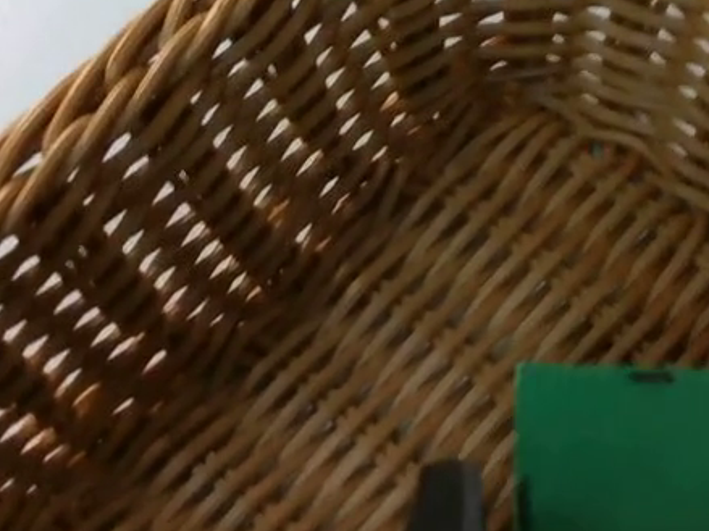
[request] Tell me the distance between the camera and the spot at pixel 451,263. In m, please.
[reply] Maybe 0.201m.
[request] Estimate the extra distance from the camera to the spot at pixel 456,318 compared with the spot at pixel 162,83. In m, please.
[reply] Close to 0.032m.
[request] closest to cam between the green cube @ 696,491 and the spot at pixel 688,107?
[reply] It's the green cube @ 696,491.
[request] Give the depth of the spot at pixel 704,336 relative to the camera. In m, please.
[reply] The depth is 0.187m.
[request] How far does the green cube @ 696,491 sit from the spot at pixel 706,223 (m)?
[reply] approx 0.081m
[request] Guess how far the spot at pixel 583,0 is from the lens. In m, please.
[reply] It's 0.194m away.
